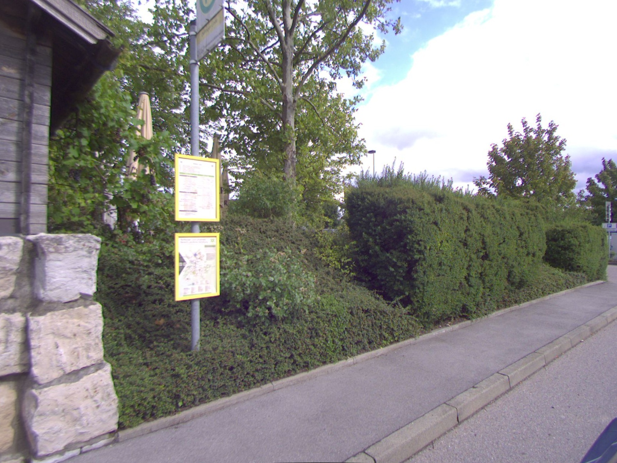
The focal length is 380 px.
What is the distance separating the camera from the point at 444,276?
4.82m

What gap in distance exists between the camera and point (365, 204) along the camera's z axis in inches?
192

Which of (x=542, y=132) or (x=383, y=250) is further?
(x=542, y=132)

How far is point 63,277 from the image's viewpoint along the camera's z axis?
2.30 meters

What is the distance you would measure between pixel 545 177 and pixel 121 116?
21.8 m

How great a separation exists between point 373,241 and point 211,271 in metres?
2.23

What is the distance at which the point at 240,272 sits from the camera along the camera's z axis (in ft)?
12.2

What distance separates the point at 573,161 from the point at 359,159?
15565 millimetres

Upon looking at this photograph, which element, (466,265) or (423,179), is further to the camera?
(423,179)

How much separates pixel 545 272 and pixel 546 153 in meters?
14.0

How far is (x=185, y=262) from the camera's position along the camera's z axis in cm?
282

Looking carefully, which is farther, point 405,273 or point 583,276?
point 583,276

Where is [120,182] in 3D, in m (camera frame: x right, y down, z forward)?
(-1.85, -0.46, 3.83)

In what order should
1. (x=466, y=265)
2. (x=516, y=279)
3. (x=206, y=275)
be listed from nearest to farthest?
(x=206, y=275), (x=466, y=265), (x=516, y=279)

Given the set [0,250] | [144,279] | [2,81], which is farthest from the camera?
[144,279]

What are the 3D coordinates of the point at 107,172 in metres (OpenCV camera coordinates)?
(-2.08, -0.59, 4.03)

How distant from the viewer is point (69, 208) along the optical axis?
393cm

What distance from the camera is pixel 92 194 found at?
394 centimetres

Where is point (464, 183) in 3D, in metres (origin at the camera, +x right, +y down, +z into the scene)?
(3.08, -0.91, 7.45)

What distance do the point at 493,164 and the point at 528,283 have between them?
51.3ft

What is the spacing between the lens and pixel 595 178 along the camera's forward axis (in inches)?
1149

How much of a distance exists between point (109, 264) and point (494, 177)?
21503 millimetres

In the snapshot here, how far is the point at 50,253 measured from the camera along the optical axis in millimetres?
2277
